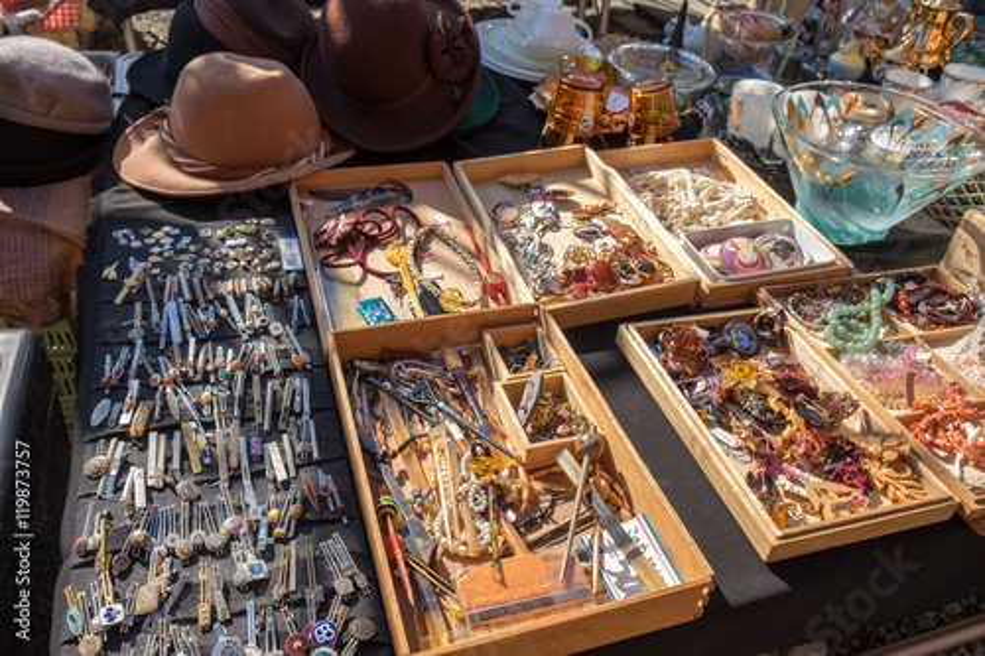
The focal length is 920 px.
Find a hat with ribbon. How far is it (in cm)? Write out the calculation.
Location: (227, 132)
Opposite edges: (113, 154), (318, 117)
Size in the image = √((318 − 113)² + (154 − 117)²) = 208 px
True size ≈ 27.1 cm
Distance = focal length × true size ÷ size in the image = 920 × 27.1 ÷ 208 = 119.9 cm
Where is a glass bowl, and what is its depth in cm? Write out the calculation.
Location: (660, 65)
Opposite edges: (609, 58), (714, 75)
Size in the image = √((714 − 609)² + (75 − 58)²) = 106 px
True size ≈ 17.2 cm
Distance = focal length × true size ÷ size in the image = 920 × 17.2 ÷ 106 = 149.3 cm
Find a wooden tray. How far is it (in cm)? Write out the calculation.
Location: (735, 471)
Opposite edges: (617, 337), (897, 530)
Size in the image = √((897 − 617)² + (530 − 337)²) = 340 px
True size ≈ 32.1 cm
Distance = focal length × true size ÷ size in the image = 920 × 32.1 ÷ 340 = 86.9 cm
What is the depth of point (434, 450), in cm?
93.4
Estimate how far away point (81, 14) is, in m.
1.993
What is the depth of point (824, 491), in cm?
89.2
